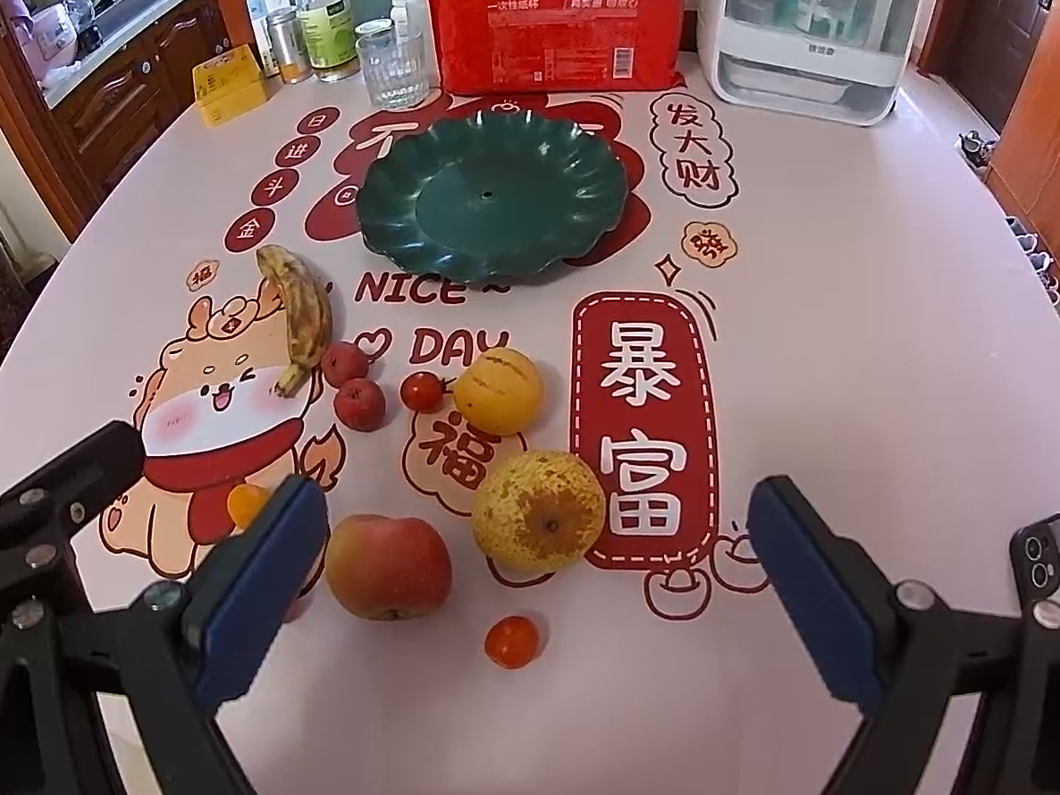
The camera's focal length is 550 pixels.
Someone sees this photo reflected in a mirror. Which half, left or right, should they look at to find the spotted banana @ (299, 314)?
right
If the camera had to dodge the spotted banana @ (299, 314), which way should it dodge, left or right?
right
Would the camera flash's light be weaker by the time it reached the apple @ (389, 566) than at the cherry tomato @ (424, 393)?
no
